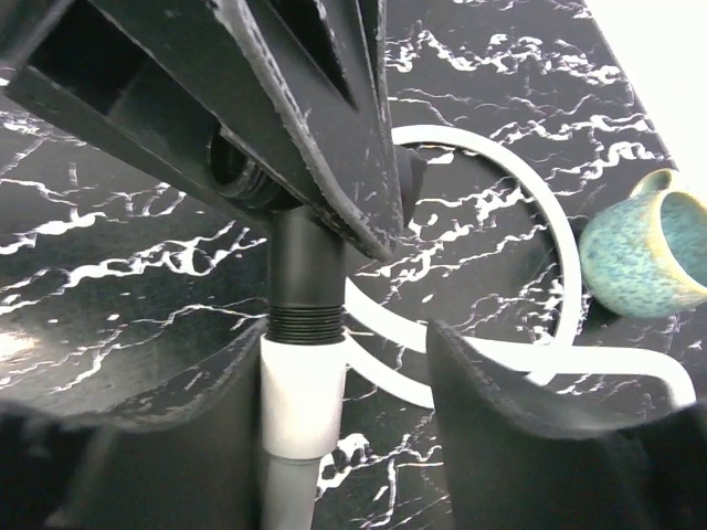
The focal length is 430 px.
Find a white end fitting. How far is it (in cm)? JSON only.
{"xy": [303, 378], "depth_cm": 10.4}
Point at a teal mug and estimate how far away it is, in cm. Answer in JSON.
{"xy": [644, 247], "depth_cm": 33.5}
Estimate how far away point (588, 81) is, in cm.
51.3
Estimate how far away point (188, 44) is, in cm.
6.0
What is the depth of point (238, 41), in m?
0.057
